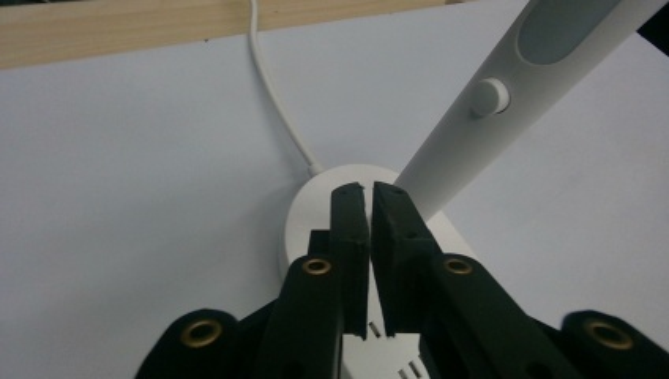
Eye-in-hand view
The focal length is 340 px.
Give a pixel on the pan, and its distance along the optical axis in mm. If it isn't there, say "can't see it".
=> can't see it
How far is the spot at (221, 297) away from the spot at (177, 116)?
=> about 128 mm
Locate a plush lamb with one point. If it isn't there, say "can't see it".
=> can't see it
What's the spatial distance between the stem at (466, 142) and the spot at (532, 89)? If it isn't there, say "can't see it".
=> about 24 mm
